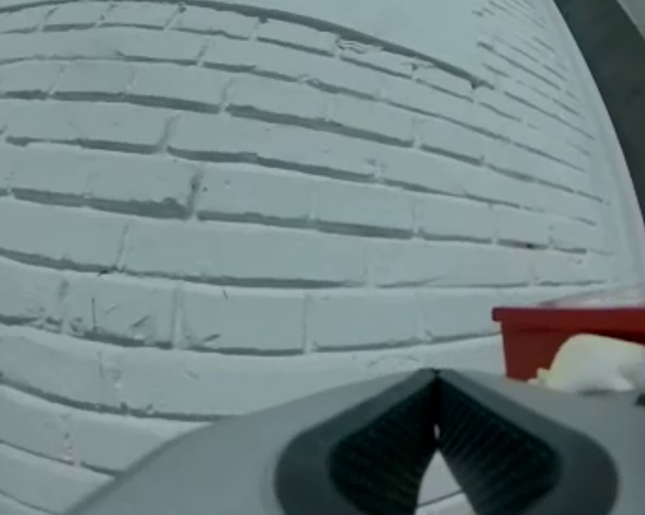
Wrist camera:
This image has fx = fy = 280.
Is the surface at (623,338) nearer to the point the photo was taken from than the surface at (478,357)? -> yep
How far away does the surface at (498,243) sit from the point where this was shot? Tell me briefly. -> 33.4 cm.
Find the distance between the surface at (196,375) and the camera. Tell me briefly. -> Roughly 26.0 cm from the viewpoint.
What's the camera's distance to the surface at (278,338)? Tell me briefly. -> It's about 27.7 cm away.
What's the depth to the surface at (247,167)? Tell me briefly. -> 30.5 cm.
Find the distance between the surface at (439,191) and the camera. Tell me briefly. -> I'd estimate 33.5 cm.
